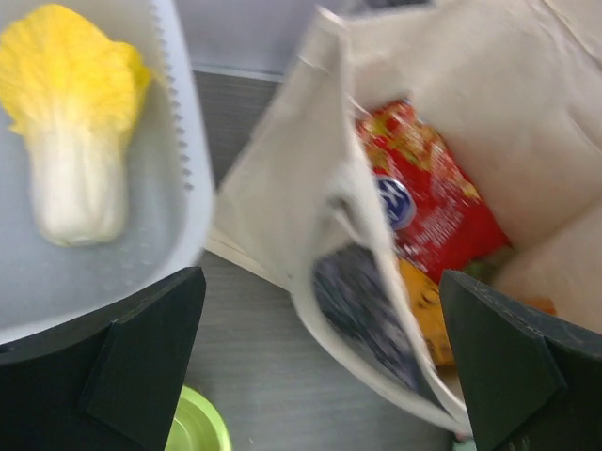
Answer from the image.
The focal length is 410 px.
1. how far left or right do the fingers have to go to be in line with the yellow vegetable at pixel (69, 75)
8.8 in to the left
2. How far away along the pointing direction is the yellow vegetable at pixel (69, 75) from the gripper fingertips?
9.7 in
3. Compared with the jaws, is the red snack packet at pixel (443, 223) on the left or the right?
right
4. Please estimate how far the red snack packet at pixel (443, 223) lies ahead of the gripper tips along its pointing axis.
7.6 in
